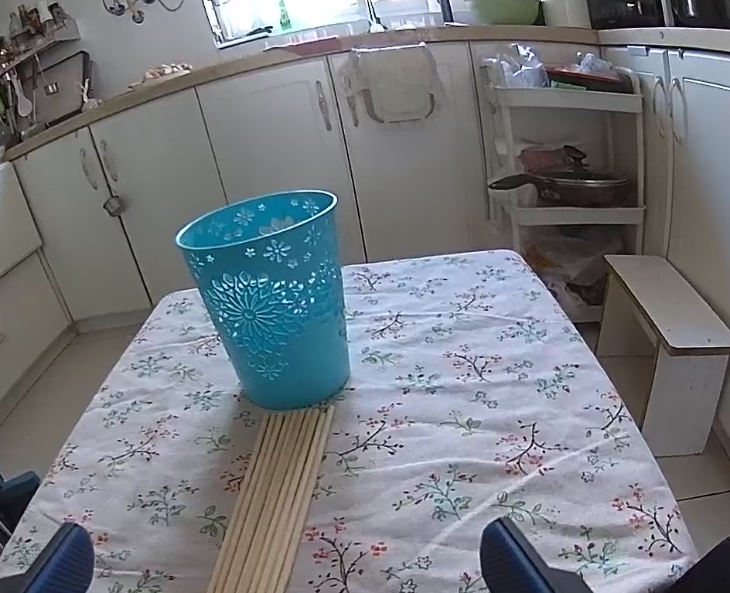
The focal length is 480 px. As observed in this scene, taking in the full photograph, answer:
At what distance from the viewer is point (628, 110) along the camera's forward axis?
90.7 cm

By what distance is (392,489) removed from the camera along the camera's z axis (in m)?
0.294

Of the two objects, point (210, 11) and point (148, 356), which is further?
point (210, 11)

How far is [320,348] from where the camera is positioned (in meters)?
0.375

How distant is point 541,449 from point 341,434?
0.499 feet

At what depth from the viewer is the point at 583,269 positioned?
3.683 feet

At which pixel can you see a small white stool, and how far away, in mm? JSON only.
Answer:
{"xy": [666, 339], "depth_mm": 685}

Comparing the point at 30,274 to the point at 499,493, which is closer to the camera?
the point at 499,493

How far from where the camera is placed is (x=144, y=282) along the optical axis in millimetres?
1452

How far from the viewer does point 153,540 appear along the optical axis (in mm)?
267

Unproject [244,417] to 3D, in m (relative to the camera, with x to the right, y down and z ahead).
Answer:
(-0.102, 0.102, 0.388)

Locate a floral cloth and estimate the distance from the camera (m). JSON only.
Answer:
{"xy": [482, 417], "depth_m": 0.349}

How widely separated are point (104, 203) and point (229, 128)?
1.484 feet

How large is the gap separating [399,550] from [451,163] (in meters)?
1.140

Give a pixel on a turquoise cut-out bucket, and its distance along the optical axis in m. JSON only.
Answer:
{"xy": [268, 302], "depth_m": 0.336}

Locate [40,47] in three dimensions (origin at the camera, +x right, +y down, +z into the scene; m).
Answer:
(-1.198, -1.093, 1.394)

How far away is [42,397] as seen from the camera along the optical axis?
4.017 feet

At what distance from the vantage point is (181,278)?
144.8cm

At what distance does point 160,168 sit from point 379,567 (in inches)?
51.62

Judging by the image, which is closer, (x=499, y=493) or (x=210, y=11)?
(x=499, y=493)
